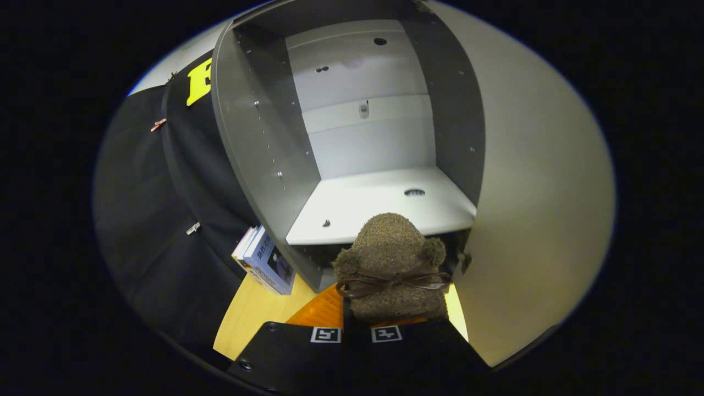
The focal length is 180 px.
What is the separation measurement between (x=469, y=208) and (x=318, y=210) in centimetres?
29.6

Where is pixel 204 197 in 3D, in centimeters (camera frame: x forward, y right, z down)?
(66.8, -76.8, -4.4)

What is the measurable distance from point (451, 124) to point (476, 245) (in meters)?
0.269

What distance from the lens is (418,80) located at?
33.1cm

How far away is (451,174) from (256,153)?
1.308 feet

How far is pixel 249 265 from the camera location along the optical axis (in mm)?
390

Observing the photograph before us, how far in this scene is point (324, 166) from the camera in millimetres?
512

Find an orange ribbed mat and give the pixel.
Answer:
(319, 311)

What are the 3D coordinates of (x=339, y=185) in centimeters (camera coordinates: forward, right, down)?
(47.4, -4.8, -6.1)

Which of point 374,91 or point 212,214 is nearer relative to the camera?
point 374,91

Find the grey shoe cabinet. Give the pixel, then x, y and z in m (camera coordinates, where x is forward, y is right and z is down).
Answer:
(258,143), at (0.249, -0.161, -0.117)

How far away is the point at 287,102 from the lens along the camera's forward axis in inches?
13.18

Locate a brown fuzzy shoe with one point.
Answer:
[391,253]

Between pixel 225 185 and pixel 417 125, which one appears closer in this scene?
pixel 417 125

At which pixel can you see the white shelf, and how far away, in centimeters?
(379, 206), 34.4 centimeters

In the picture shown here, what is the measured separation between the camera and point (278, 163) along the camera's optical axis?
31.0 centimetres

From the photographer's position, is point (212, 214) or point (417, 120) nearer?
point (417, 120)

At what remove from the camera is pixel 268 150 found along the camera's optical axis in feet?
0.915

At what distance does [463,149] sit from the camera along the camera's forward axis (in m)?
0.281

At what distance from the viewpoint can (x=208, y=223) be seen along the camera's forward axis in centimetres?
72.4

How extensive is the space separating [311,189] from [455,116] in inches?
15.20
